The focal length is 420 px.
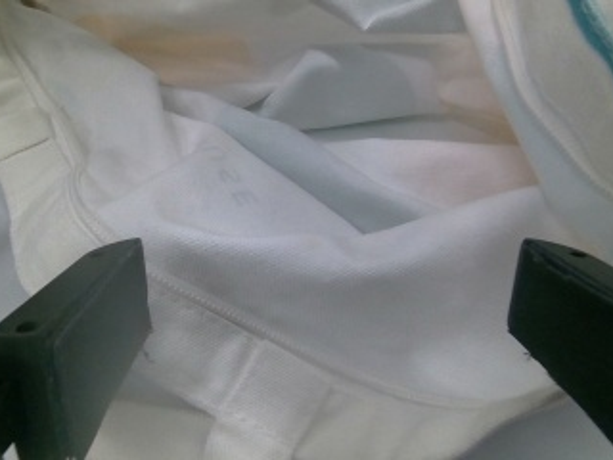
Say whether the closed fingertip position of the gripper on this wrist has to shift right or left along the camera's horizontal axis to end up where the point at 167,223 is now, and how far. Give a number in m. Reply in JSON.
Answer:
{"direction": "left", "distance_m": 0.041}

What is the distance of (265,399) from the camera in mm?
101

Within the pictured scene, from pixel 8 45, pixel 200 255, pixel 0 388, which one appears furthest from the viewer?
pixel 8 45

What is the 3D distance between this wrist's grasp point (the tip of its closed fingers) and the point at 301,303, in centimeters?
1.6

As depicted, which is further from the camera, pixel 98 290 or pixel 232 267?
pixel 232 267

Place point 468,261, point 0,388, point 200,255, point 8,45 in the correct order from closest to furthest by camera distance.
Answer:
point 0,388
point 200,255
point 468,261
point 8,45

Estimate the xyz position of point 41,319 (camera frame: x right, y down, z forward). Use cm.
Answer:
(-3.9, 1.3, 5.9)

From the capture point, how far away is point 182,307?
98 mm

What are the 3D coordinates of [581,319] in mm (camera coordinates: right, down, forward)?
(47, 15, 73)

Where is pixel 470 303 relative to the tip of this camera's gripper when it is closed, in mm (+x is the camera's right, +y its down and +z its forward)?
(45, 16, 14)

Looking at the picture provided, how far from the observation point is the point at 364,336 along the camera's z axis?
4.45 inches

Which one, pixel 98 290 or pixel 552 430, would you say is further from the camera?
pixel 552 430

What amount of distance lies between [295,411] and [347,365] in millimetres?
17

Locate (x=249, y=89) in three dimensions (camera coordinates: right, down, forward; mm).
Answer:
(-34, -84, 247)

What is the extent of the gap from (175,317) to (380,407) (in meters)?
0.06

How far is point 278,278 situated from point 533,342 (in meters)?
0.06

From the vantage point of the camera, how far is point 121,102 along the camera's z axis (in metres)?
0.18

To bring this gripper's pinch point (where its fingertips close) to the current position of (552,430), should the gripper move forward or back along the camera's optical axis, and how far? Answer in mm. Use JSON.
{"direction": "forward", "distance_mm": 39}

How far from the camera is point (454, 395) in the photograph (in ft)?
0.38

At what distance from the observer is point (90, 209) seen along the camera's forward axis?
0.12 metres

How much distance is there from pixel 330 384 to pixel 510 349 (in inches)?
2.32

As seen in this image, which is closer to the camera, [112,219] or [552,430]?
[112,219]

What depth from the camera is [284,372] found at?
103 millimetres

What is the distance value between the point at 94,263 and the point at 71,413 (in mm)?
26

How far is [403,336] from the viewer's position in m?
0.12

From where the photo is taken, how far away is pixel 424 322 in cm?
12.1

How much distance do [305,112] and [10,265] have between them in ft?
0.61
